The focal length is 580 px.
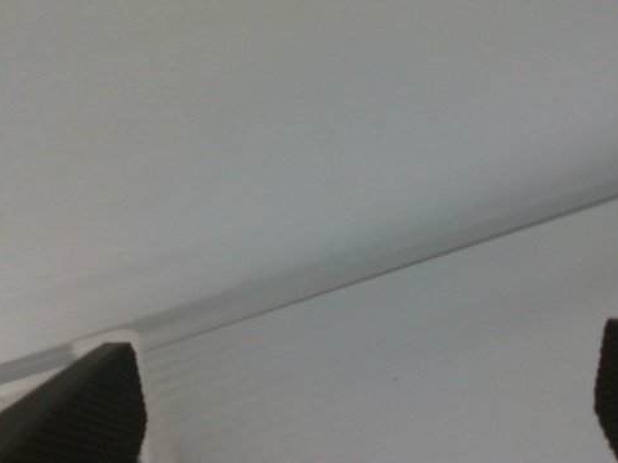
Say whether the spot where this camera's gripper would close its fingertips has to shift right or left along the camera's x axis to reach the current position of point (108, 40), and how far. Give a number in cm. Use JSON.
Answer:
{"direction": "left", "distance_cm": 17.1}

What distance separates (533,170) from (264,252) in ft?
1.16

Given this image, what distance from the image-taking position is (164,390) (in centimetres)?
62.5

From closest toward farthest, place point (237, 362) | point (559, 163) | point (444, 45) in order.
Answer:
1. point (444, 45)
2. point (237, 362)
3. point (559, 163)

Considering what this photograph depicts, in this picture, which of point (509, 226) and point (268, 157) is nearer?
point (268, 157)

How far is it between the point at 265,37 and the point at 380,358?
0.34m

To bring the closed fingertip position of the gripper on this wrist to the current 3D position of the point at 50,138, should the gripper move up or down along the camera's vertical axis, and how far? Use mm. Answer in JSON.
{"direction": "up", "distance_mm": 109}

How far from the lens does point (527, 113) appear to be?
66.2cm

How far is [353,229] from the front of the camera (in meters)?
0.69

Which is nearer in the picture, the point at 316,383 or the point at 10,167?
the point at 10,167

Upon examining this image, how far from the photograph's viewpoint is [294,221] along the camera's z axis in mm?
657

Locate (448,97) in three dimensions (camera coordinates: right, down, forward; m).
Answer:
(0.150, -0.145, 0.618)

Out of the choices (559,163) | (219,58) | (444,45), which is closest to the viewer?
(219,58)

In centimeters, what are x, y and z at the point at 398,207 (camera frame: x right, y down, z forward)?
(10.7, -2.9, 69.3)

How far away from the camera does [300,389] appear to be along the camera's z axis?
23.41 inches

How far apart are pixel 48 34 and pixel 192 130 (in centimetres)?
14.0

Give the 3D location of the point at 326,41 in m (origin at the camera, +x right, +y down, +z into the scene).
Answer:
(0.016, -0.175, 0.537)

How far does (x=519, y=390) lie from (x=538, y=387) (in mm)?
18

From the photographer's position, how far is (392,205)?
687mm

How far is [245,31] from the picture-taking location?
1.670 ft

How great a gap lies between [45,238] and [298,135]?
0.26 metres

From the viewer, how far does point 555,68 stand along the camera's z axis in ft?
2.08

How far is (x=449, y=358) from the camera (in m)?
0.59

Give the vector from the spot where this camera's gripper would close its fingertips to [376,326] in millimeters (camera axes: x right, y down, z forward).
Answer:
(62, 75, 518)

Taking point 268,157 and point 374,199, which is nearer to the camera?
point 268,157

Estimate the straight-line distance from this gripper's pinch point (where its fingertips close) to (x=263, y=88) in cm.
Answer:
46.3

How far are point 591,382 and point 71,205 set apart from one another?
20.46 inches
